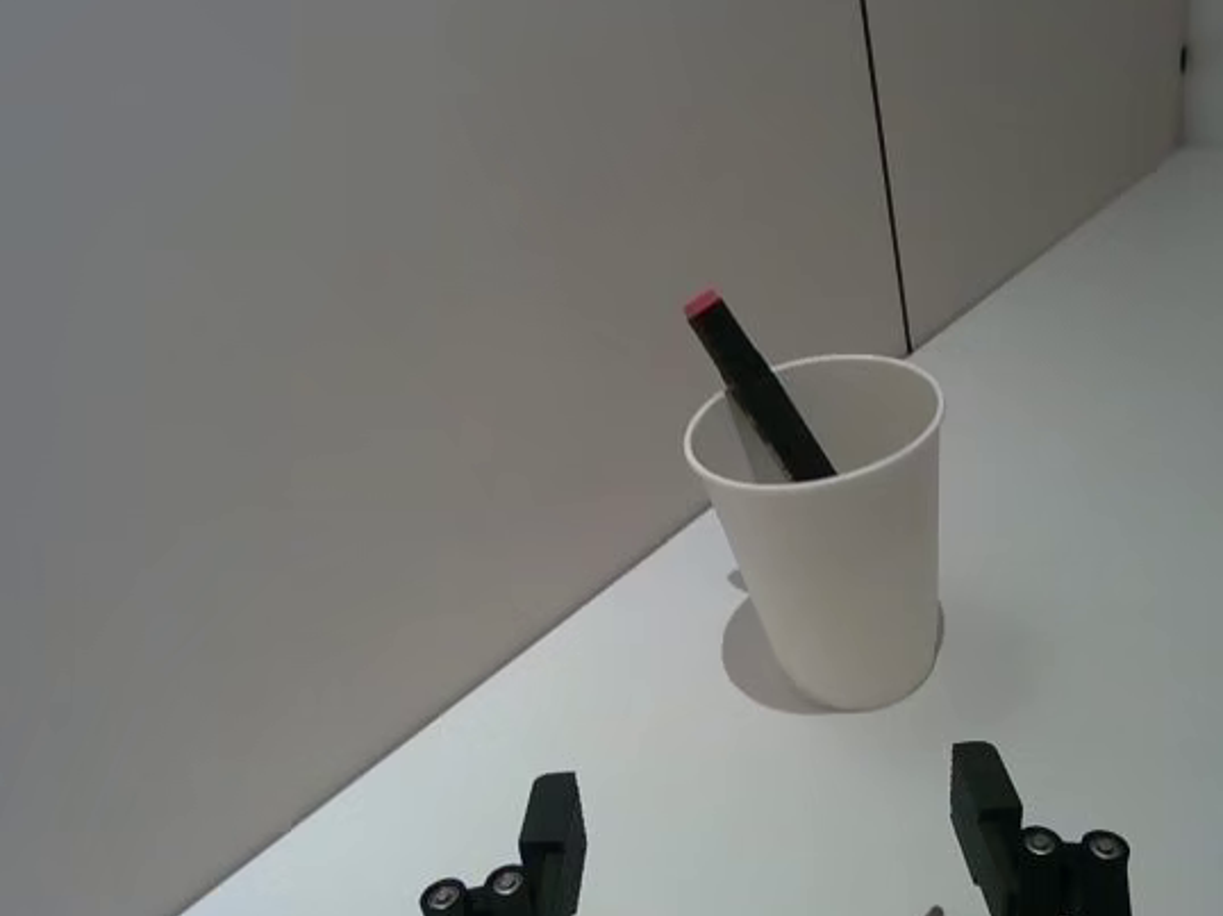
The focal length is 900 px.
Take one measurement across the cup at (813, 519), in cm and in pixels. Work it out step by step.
Actual size ≈ 13.1 cm
Opposite edges: (813, 357), (813, 698)
Size in pixels = 698 − 357 = 341 px
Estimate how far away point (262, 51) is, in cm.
28.4
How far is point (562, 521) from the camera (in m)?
0.414
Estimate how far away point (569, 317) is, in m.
0.391
